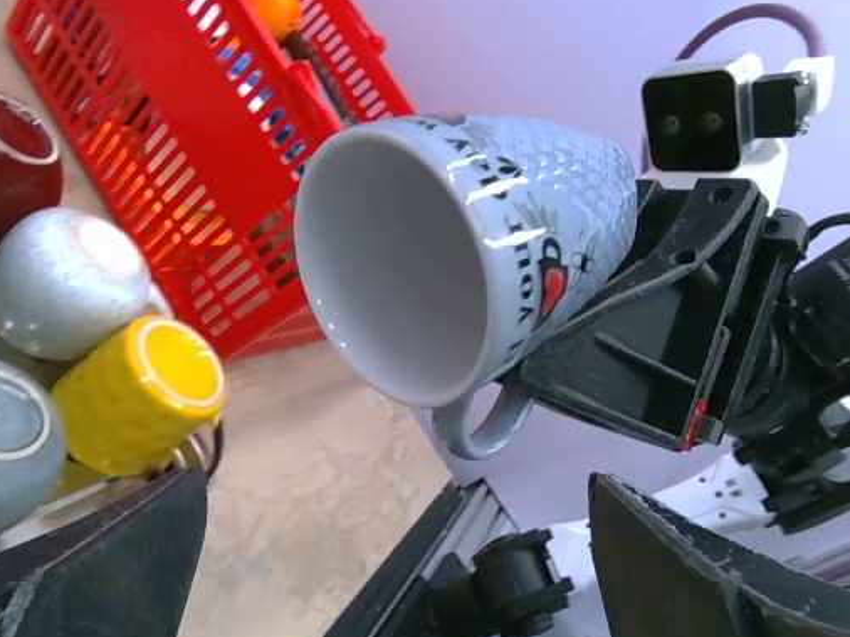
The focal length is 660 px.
(1) From the camera's view, which side of the glazed yellow mug, left or right, is farther from the gripper?
Solution: left
(2) Relative to the glazed yellow mug, does the gripper go toward or away from it when sliding slightly left in the camera's view?
Solution: toward
(3) Which of the glazed yellow mug or the handle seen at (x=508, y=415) could a straight wire from the camera reach only using the longer length?
Solution: the glazed yellow mug
